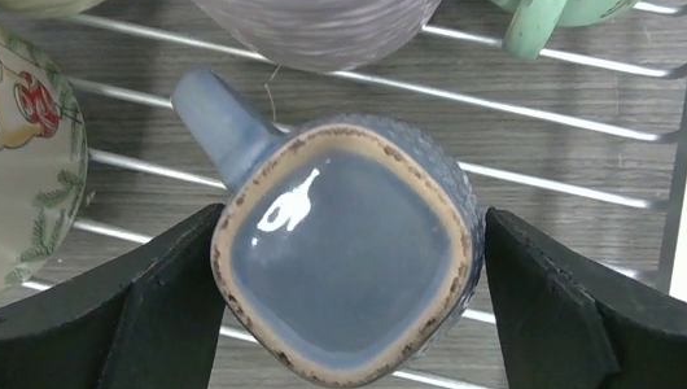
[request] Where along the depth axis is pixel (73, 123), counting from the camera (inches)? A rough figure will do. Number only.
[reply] 7
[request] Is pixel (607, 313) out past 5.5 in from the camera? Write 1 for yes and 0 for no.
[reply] 0
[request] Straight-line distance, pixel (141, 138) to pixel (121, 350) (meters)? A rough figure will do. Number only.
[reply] 0.17
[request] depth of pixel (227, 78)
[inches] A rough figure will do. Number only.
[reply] 10
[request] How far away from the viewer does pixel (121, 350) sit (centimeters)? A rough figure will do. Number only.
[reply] 9
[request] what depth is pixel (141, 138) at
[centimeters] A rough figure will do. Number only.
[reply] 24
